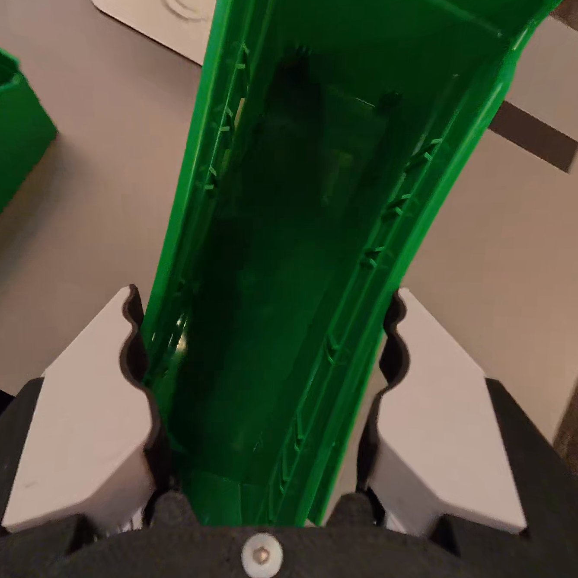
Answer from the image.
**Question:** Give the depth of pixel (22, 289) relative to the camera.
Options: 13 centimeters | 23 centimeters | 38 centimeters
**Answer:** 38 centimeters

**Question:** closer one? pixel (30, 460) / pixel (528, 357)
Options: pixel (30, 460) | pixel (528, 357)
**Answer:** pixel (30, 460)

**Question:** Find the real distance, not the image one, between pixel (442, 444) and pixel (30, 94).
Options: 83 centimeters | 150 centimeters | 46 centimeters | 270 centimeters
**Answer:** 46 centimeters

